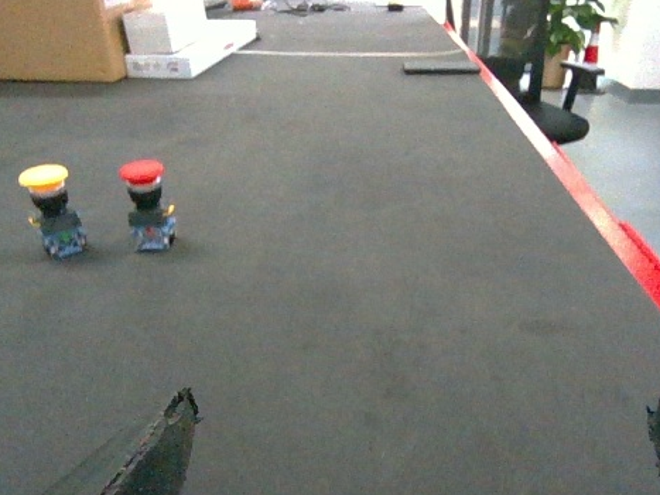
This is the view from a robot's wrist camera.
Checking pixel x=0, y=293 against pixel x=344, y=424, the farther from the camera turns out to be pixel x=0, y=293.
Seen from the camera, pixel x=120, y=487 lies at a depth of 7.7cm.
The direct distance between pixel x=344, y=424 and pixel x=266, y=491 works out to 6.3cm.
Seen from the camera, pixel x=122, y=144 lies at a depth of 84.0cm.
Pixel x=122, y=144 and pixel x=382, y=300 are 53.8cm apart.
The estimated depth of pixel x=266, y=491 from the camera is 30.9cm.
Measured from the camera, pixel x=382, y=300 is 46.7cm away.
